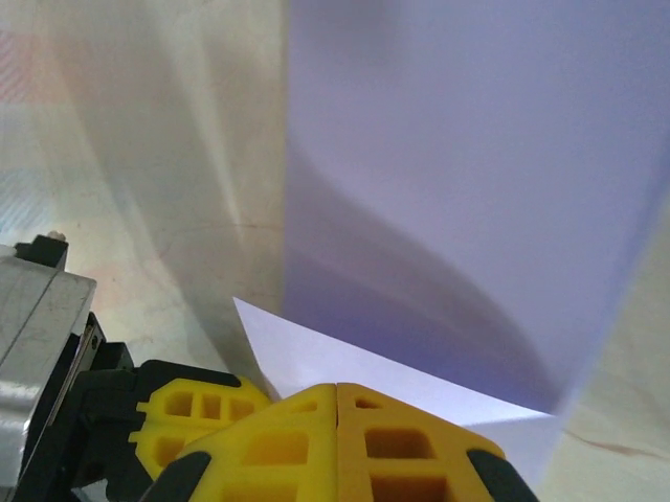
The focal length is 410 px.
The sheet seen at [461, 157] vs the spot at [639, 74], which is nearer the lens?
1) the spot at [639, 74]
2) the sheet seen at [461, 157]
1)
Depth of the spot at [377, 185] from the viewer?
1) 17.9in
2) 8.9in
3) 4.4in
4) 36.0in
3)
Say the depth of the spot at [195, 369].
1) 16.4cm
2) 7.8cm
1)
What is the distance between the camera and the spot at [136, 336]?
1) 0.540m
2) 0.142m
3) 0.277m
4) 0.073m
3)
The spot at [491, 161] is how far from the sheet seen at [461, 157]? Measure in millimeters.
7mm.
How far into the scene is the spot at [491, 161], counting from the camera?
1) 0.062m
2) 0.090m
2)
